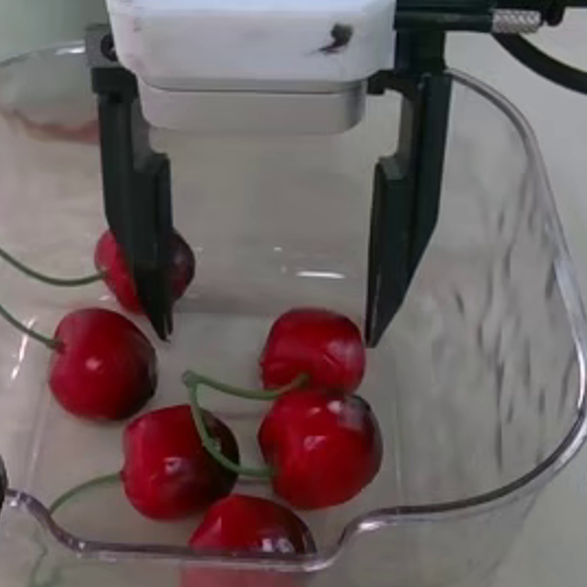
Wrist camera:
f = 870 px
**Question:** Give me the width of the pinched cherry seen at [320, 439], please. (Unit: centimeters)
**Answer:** about 2.9 centimeters

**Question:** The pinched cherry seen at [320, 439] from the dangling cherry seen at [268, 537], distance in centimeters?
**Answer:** about 3.1 centimeters

